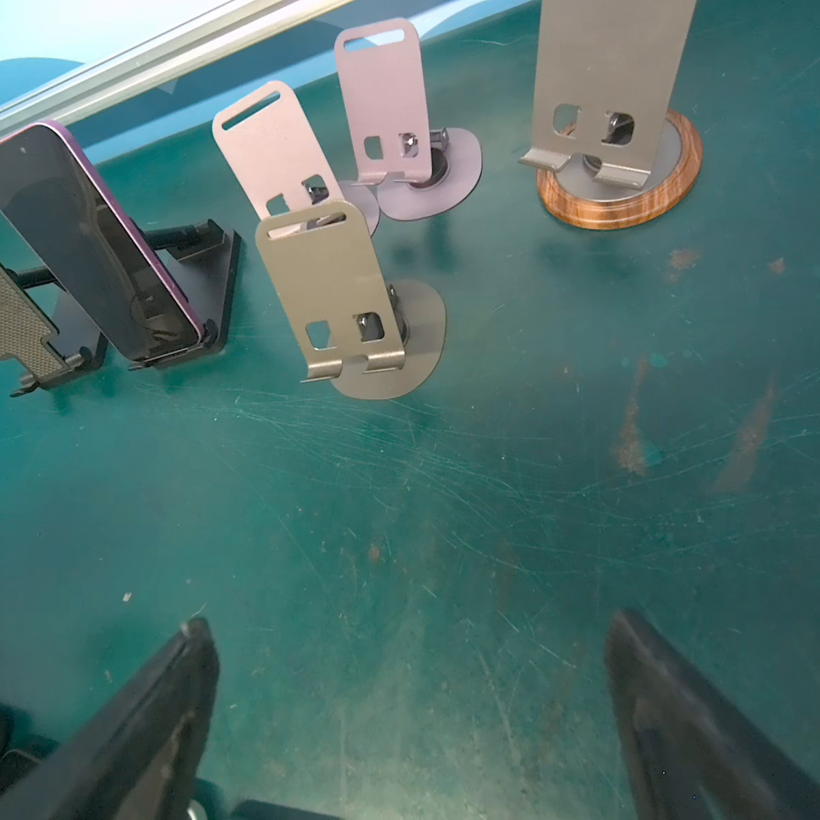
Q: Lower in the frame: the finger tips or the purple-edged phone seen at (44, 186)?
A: the finger tips
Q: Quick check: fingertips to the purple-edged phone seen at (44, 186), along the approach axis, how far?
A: ~0.229 m
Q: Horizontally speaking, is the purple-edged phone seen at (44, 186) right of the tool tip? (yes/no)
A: no
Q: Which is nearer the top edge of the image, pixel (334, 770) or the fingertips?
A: the fingertips
